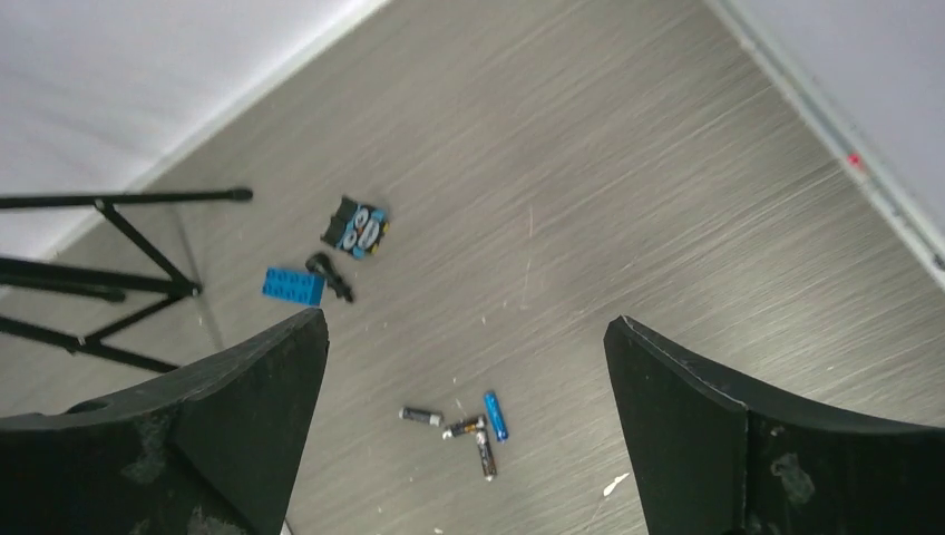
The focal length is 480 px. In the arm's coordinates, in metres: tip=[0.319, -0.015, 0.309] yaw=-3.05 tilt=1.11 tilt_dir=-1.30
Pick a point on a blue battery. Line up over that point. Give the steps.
Blue battery: at (490, 398)
Where the gripper would land: (588, 350)
Offset right in the image ≈ -0.088 m
Offset up in the image ≈ -0.042 m
Image right, in the arm's axes = (cos(yaw), sin(yaw)) = (cos(-3.05), sin(-3.05)) = (-0.996, -0.091)
Image up, in the arm's axes = (-sin(yaw), cos(yaw)) = (0.091, -0.996)
Move = offset right × image right + offset up × image up = -0.088 × (-0.996, -0.091) + (-0.042) × (0.091, -0.996) = (0.084, 0.050) m
Goal = tip + move = (0.319, -0.015) + (0.084, 0.050) = (0.403, 0.035) m
Distance to move = √(0.084² + 0.050²) = 0.098 m
Lined up already (within 0.02 m)? 0.098 ≥ 0.02, so no
